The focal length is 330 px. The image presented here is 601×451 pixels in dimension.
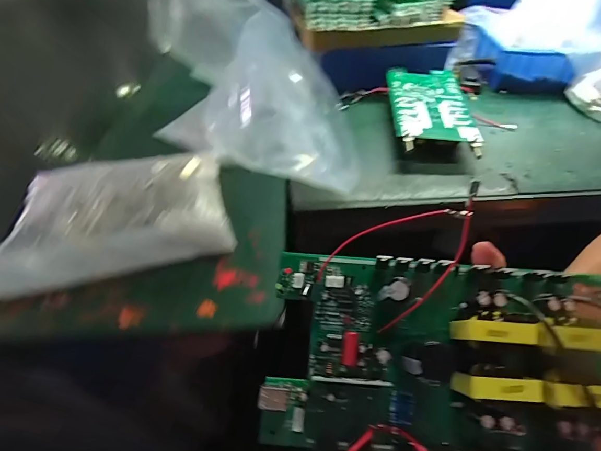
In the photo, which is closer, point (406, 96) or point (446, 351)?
point (446, 351)

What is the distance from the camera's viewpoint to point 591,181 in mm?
449

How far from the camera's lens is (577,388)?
0.170 m

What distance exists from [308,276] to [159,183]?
25.7 centimetres

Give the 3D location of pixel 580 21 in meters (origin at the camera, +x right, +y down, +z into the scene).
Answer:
(0.695, -0.503, 0.786)

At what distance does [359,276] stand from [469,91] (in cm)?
60.9

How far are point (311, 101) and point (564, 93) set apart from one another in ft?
1.726

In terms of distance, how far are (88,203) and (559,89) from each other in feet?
2.743

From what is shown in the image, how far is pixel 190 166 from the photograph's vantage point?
0.447 metres

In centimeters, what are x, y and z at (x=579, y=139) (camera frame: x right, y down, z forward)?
(49.0, -14.9, 54.3)

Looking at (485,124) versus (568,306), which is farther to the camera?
(485,124)

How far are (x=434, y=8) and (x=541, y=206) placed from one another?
473mm

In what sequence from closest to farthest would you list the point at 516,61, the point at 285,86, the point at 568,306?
the point at 568,306
the point at 285,86
the point at 516,61

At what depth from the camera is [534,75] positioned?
2.088 feet

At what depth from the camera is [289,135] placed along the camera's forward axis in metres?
0.607

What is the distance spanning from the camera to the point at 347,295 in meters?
0.234

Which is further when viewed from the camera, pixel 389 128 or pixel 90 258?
pixel 389 128

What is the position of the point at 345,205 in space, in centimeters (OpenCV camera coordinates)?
(6.3, -2.5, 44.8)

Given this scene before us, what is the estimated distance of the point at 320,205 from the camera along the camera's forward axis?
443 mm

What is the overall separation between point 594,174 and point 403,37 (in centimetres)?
40.0

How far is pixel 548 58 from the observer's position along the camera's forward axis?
2.017ft

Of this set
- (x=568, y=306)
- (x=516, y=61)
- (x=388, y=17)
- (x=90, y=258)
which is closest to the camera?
(x=568, y=306)

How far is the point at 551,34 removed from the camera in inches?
30.81
